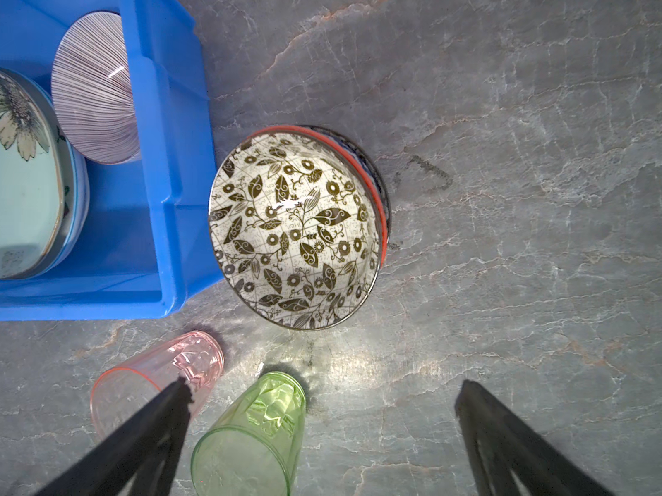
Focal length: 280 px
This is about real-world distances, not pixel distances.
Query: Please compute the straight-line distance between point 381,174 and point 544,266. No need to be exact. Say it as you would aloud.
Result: sixteen centimetres
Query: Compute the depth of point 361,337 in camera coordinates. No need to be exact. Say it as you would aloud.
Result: twenty-eight centimetres
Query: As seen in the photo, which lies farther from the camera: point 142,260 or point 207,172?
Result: point 142,260
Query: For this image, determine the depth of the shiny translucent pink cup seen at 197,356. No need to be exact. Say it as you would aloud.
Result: twenty-seven centimetres
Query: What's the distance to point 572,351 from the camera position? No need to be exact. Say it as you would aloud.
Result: twenty-five centimetres
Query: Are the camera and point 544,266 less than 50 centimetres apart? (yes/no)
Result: yes
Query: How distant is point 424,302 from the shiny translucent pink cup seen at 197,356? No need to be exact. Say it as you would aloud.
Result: twenty-two centimetres
